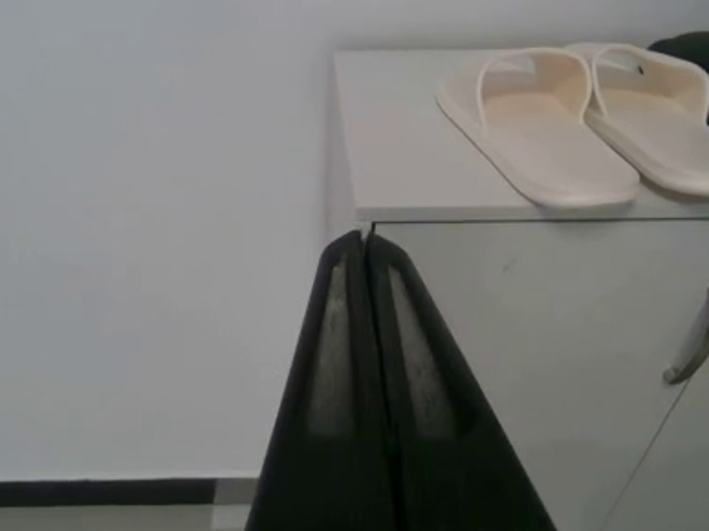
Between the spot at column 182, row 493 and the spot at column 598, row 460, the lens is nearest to the spot at column 598, row 460.
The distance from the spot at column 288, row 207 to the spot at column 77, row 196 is 8.9 inches.
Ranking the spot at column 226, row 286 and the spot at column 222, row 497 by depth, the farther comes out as the spot at column 222, row 497.
